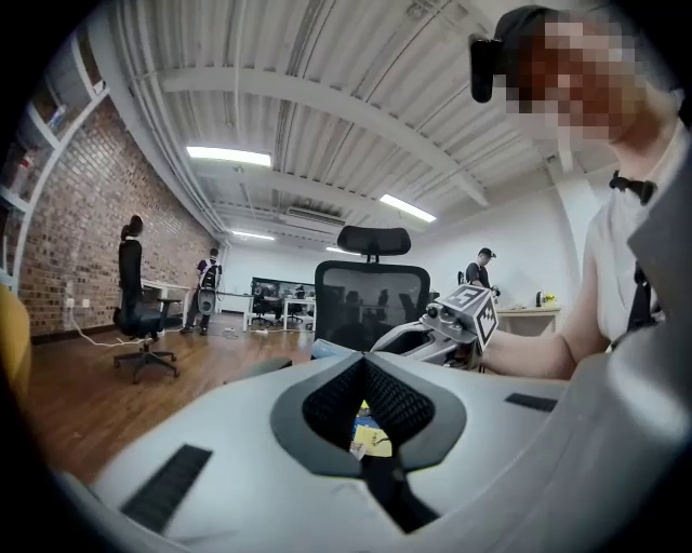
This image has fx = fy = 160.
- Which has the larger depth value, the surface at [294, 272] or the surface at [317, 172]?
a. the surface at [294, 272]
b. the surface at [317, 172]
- a
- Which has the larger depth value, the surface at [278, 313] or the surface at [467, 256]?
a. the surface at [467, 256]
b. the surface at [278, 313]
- b
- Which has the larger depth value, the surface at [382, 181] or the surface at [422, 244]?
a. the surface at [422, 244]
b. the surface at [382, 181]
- a
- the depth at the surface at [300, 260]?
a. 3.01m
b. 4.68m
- b
